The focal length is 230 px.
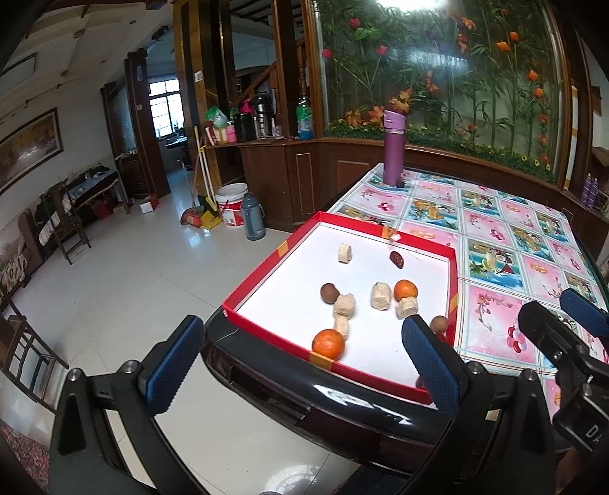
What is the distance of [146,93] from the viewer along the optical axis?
7.381ft

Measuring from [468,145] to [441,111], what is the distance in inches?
10.59

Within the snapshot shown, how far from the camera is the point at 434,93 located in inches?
39.62

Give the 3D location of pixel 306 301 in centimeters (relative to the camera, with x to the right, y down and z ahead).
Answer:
(0.7, 6.4, 29.6)

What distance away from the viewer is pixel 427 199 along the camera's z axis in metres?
0.551

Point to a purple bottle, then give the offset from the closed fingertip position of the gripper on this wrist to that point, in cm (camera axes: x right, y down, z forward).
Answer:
(394, 149), offset (26.1, -32.2, 44.8)

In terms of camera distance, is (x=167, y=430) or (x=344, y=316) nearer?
(x=344, y=316)

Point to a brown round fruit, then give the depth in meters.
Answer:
(329, 293), 0.277 meters

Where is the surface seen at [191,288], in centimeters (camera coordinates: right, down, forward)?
(-73.0, 24.9, 141.8)

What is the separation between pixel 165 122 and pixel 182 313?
494.3cm

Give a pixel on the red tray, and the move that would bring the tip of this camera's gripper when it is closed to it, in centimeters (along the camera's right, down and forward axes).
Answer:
[451,274], offset (23.0, 0.1, 17.5)

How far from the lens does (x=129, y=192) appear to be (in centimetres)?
325.3

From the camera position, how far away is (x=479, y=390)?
0.049 metres

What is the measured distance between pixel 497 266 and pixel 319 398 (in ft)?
1.253

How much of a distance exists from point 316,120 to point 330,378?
1.580 meters

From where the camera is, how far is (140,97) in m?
2.199

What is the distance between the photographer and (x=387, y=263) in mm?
351

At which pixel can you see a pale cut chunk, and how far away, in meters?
[406,307], 0.249 meters

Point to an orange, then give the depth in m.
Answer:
[328, 344], 0.215 m

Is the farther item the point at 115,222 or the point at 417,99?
the point at 115,222

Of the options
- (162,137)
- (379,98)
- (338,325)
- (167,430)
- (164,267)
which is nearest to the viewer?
(338,325)

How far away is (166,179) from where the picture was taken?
309.6 centimetres

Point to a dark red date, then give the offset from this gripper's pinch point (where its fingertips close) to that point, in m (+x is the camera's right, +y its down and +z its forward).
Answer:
[397, 259], offset (0.147, -0.022, 0.209)
